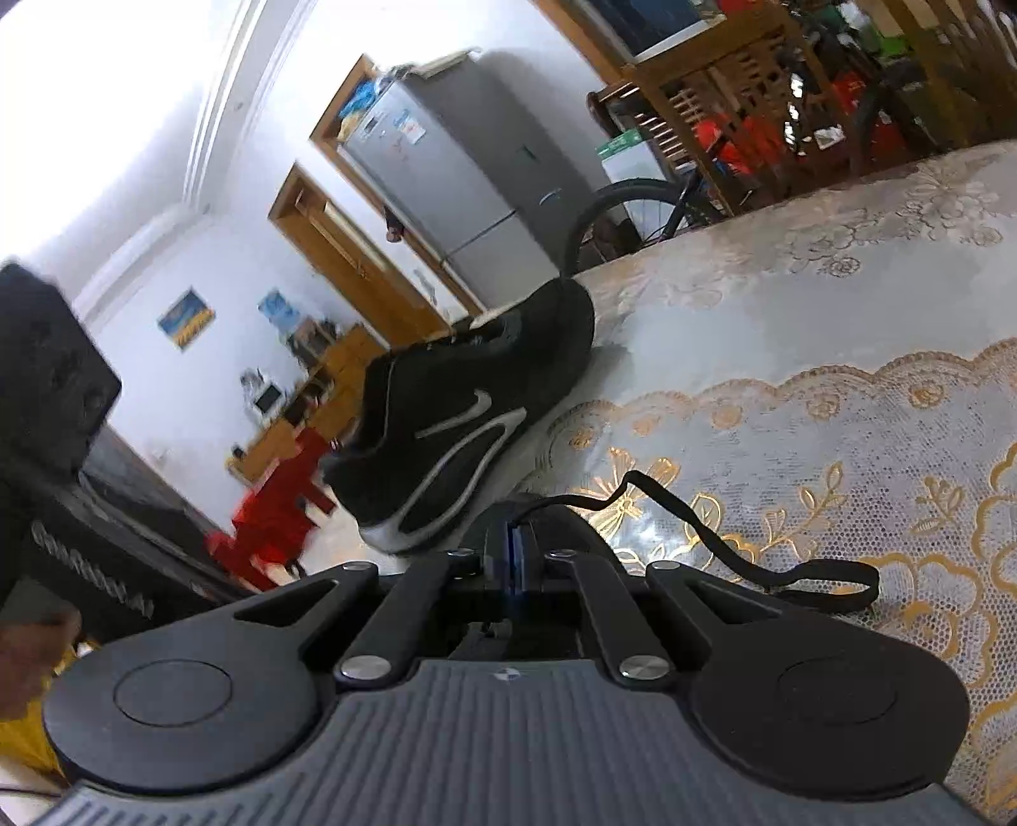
check: width of the shoe @ 443,405 < 20 centimetres? Write 1 for yes and 0 for no.
1
Along the viewing direction, how far away is the fridge @ 453,153? Report lengths in centimeters.
The fridge @ 453,153 appears at a camera distance of 163.6 centimetres.
